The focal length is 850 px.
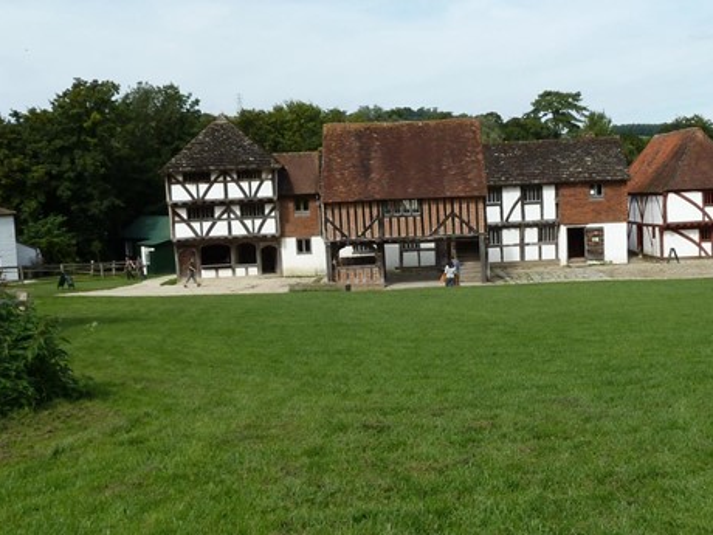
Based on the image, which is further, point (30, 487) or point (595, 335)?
point (595, 335)

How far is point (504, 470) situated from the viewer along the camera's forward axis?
5.43 meters

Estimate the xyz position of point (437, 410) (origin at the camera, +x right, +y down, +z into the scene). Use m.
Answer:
(0.72, 1.26, 7.50)

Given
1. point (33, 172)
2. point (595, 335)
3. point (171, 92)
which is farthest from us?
point (171, 92)

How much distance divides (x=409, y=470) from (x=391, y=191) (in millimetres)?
27701

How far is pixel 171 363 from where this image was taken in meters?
11.2

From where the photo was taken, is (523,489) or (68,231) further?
(68,231)

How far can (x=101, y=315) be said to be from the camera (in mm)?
19714

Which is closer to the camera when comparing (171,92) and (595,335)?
(595,335)

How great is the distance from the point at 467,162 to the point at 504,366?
24.3 metres

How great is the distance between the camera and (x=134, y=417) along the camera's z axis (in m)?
7.68

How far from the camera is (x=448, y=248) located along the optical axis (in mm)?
36285

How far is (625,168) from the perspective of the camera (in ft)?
122

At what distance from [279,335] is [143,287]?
22.1m

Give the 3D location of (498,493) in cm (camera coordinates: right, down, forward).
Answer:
(84, 134, 498)

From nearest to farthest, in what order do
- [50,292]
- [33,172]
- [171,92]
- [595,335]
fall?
[595,335] < [50,292] < [33,172] < [171,92]

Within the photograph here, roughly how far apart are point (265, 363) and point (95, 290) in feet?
79.4

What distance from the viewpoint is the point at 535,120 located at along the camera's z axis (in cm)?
6720

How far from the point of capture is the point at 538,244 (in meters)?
37.5

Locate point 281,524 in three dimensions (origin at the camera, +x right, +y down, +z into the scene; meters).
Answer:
(-0.40, 1.40, 4.69)

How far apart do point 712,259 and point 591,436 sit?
111ft

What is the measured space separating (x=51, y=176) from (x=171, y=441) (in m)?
43.5

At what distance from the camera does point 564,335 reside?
1292 centimetres
